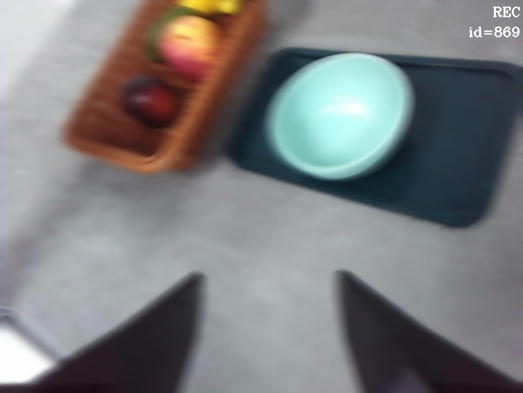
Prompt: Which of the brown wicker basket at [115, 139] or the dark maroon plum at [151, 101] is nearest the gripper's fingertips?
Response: dark maroon plum

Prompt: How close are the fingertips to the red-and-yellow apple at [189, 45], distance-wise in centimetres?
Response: 37.5

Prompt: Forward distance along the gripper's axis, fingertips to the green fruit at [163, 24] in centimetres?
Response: 40.6

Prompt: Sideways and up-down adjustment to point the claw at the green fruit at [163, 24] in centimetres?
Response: left 13.2 / up 10.3

